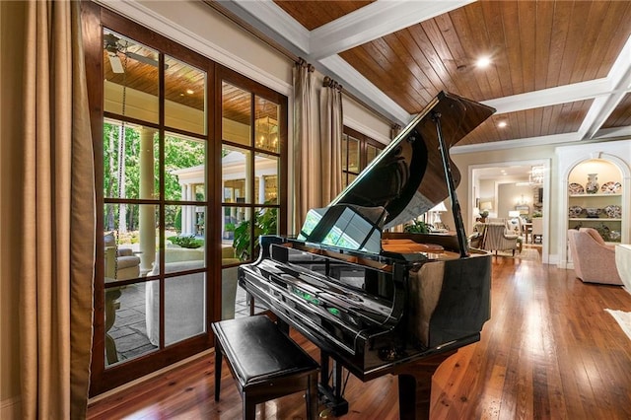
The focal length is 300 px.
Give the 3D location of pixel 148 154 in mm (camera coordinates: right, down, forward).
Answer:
(-1188, -396, 2154)

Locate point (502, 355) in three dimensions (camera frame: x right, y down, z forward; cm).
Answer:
(156, 121, 252)

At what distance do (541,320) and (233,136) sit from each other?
3738 millimetres

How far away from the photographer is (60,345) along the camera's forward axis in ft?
4.96

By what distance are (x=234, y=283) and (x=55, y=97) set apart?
1.85 metres

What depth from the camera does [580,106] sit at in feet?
15.3

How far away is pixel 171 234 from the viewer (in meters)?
2.27

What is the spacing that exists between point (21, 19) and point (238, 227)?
1861 mm

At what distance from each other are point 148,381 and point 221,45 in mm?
2579

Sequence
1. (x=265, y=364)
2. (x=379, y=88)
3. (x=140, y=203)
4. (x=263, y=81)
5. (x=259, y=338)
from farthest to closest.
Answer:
1. (x=379, y=88)
2. (x=263, y=81)
3. (x=140, y=203)
4. (x=259, y=338)
5. (x=265, y=364)

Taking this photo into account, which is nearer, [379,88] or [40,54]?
[40,54]

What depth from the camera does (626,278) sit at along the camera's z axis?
3139 millimetres

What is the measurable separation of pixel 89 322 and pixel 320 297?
1.27m

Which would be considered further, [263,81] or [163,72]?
[263,81]

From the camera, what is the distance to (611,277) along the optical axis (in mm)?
4719

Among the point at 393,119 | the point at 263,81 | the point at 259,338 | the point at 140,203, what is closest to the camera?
the point at 259,338

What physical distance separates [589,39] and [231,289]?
165 inches

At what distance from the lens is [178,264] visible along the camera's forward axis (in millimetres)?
2330

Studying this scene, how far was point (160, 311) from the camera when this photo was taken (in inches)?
86.1

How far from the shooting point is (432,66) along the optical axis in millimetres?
3525

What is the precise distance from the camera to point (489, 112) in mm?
1724

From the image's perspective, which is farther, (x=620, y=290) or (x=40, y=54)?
(x=620, y=290)

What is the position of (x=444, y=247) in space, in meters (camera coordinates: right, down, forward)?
(0.98, 0.29, 2.31)
